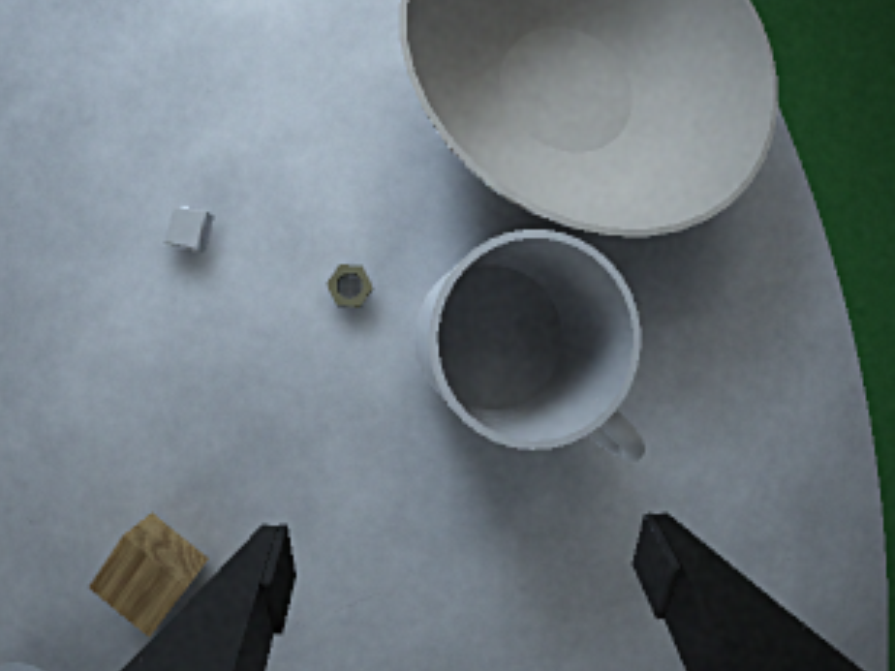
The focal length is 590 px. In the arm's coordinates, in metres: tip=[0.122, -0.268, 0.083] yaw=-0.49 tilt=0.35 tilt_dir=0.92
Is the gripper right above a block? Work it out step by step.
Block: at (190, 228)
Where the gripper would land: (418, 424)
Error right in the picture ~ -0.110 m
Error up in the picture ~ 0.098 m
Picture right, in the arm's axes = (cos(yaw), sin(yaw)) = (cos(-0.49), sin(-0.49)) = (0.882, -0.471)
Picture up, in the arm's axes = (-sin(yaw), cos(yaw)) = (0.471, 0.882)
Move = error right * picture right + error up * picture up = -0.110 * (0.882, -0.471) + 0.098 * (0.471, 0.882) = (-0.051, 0.138) m
Target = tip + move = (0.122, -0.268) + (-0.051, 0.138) = (0.071, -0.130) m
Distance to move = sqrt((-0.051)**2 + 0.138**2) = 0.147 m
Lined up (within 0.02 m)? 0.147 >= 0.02, so no
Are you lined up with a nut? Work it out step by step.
Nut: at (350, 271)
Where the gripper would land: (418, 424)
Error right in the picture ~ -0.032 m
Error up in the picture ~ 0.075 m
Picture right, in the arm's axes = (cos(yaw), sin(yaw)) = (cos(-0.49), sin(-0.49)) = (0.882, -0.471)
Picture up, in the arm's axes = (-sin(yaw), cos(yaw)) = (0.471, 0.882)
Move = error right * picture right + error up * picture up = -0.032 * (0.882, -0.471) + 0.075 * (0.471, 0.882) = (0.007, 0.081) m
Target = tip + move = (0.122, -0.268) + (0.007, 0.081) = (0.129, -0.187) m
Distance to move = sqrt(0.007**2 + 0.081**2) = 0.081 m
Lined up (within 0.02 m)? 0.081 >= 0.02, so no
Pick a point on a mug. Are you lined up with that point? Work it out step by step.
Mug: at (533, 344)
Where the gripper would land: (418, 424)
Error right in the picture ~ 0.057 m
Error up in the picture ~ 0.040 m
Picture right, in the arm's axes = (cos(yaw), sin(yaw)) = (cos(-0.49), sin(-0.49)) = (0.882, -0.471)
Picture up, in the arm's axes = (-sin(yaw), cos(yaw)) = (0.471, 0.882)
Move = error right * picture right + error up * picture up = 0.057 * (0.882, -0.471) + 0.040 * (0.471, 0.882) = (0.069, 0.008) m
Target = tip + move = (0.122, -0.268) + (0.069, 0.008) = (0.191, -0.260) m
Distance to move = sqrt(0.069**2 + 0.008**2) = 0.069 m
Lined up (within 0.02 m)? 0.069 >= 0.02, so no
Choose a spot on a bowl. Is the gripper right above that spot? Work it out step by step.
Bowl: at (588, 59)
Where the gripper would land: (418, 424)
Error right in the picture ~ 0.095 m
Error up in the picture ~ 0.194 m
Picture right, in the arm's axes = (cos(yaw), sin(yaw)) = (cos(-0.49), sin(-0.49)) = (0.882, -0.471)
Picture up, in the arm's axes = (-sin(yaw), cos(yaw)) = (0.471, 0.882)
Move = error right * picture right + error up * picture up = 0.095 * (0.882, -0.471) + 0.194 * (0.471, 0.882) = (0.175, 0.126) m
Target = tip + move = (0.122, -0.268) + (0.175, 0.126) = (0.297, -0.142) m
Distance to move = sqrt(0.175**2 + 0.126**2) = 0.216 m
Lined up (within 0.02 m)? 0.216 >= 0.02, so no
